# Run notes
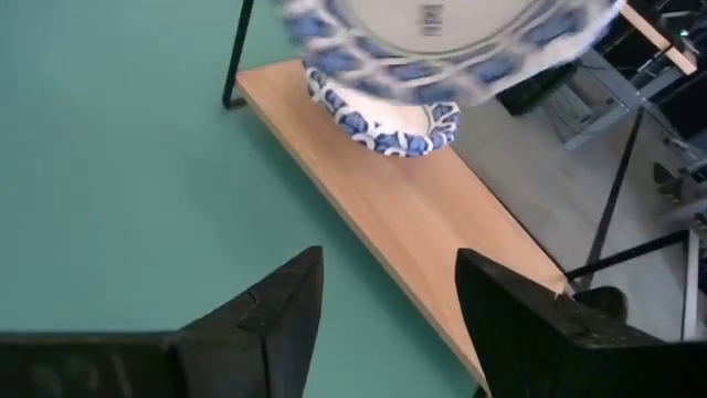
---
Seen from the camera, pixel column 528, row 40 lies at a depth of 7 inches.
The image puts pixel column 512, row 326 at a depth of 3 inches.
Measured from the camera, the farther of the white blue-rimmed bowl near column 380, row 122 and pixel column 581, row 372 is the white blue-rimmed bowl near column 380, row 122.
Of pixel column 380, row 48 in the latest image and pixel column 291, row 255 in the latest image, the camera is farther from pixel column 291, row 255 in the latest image.
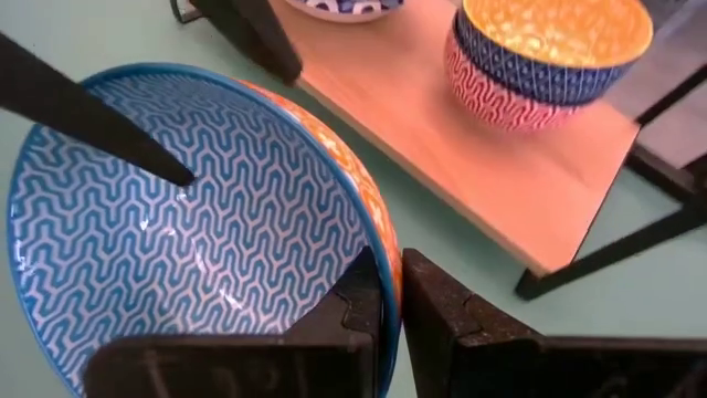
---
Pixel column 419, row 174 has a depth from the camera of 11 inches.
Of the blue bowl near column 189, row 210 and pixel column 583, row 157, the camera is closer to the blue bowl near column 189, row 210.
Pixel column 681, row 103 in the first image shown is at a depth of 155 inches.
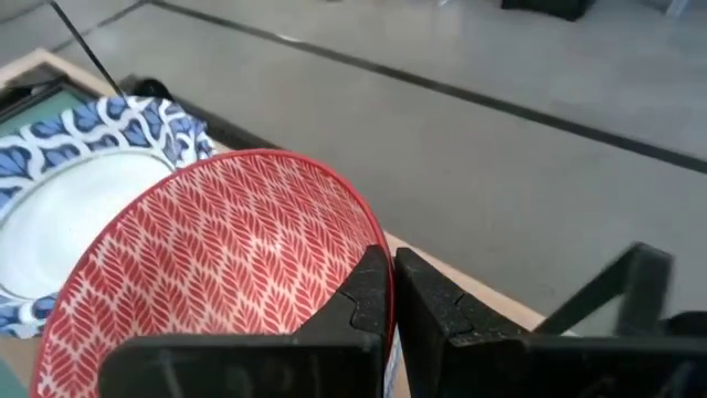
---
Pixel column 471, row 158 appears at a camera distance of 63 inches.
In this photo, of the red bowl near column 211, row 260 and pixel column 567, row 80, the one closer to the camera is the red bowl near column 211, row 260.
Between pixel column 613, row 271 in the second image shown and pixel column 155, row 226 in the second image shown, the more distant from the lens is pixel column 613, row 271 in the second image shown.
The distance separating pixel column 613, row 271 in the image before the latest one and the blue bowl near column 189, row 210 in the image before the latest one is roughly 13 inches.
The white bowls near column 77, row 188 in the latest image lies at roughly 12 inches from the camera.
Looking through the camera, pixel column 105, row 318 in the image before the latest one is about 5 inches away.
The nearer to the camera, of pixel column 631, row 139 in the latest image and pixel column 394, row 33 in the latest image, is pixel column 631, row 139 in the latest image.
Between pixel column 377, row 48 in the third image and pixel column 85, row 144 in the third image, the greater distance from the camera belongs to pixel column 377, row 48 in the third image.
